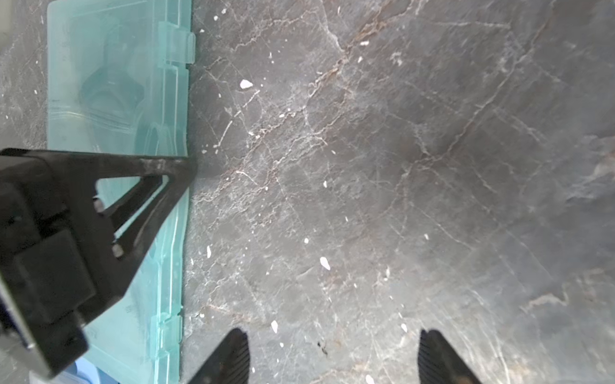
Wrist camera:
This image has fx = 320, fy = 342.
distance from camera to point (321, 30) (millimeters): 156
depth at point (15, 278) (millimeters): 110
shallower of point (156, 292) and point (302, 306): point (302, 306)
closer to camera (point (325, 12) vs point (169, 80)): point (325, 12)
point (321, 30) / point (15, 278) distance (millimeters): 148
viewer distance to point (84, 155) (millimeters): 141
